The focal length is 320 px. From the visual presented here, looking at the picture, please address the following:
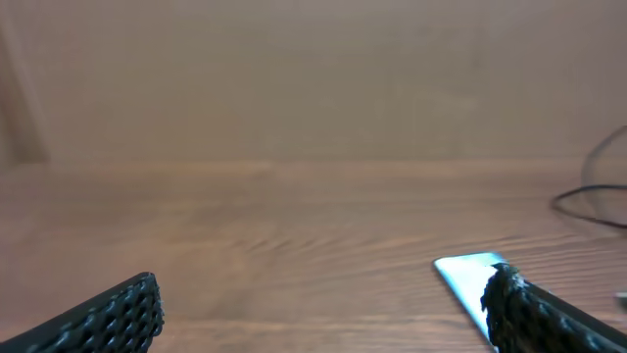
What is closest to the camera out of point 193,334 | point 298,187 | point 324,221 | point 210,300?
point 193,334

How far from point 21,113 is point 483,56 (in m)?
0.84

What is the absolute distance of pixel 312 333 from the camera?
11.23 inches

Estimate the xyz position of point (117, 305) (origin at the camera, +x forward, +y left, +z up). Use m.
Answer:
(0.071, 0.044, -0.029)

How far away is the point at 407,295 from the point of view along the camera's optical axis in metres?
0.32

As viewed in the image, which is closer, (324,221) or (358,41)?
(324,221)

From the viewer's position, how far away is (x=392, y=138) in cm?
62.0

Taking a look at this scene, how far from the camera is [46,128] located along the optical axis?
23.27 inches

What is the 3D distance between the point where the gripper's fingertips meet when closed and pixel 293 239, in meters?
0.32

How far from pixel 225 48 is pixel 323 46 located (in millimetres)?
168

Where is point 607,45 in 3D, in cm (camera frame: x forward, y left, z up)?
(56.1, -52.1, 23.3)

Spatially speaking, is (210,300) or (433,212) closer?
(210,300)

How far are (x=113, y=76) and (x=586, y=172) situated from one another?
0.86 m

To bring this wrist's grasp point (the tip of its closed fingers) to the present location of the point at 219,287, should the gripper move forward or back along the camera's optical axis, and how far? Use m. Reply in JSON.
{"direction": "forward", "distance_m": 0.239}

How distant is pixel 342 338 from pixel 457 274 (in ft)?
0.48

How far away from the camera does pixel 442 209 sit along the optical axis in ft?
1.53

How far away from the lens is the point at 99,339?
0.07 m

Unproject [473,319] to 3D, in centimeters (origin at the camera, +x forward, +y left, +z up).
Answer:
(29.8, -15.0, -13.4)

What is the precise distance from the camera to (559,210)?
46.1 centimetres

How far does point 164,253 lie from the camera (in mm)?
383

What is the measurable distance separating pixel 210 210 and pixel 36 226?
23.3cm

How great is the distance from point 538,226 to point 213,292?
42.3 cm

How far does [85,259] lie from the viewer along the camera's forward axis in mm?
375

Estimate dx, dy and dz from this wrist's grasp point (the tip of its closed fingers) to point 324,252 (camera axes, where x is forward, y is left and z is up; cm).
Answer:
(28.8, -1.3, -5.7)

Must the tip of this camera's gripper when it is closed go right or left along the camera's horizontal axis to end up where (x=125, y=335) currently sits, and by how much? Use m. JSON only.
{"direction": "left", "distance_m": 0.044}

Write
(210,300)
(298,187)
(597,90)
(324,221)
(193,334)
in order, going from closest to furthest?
(193,334) < (210,300) < (324,221) < (298,187) < (597,90)

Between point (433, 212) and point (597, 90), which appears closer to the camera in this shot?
point (433, 212)
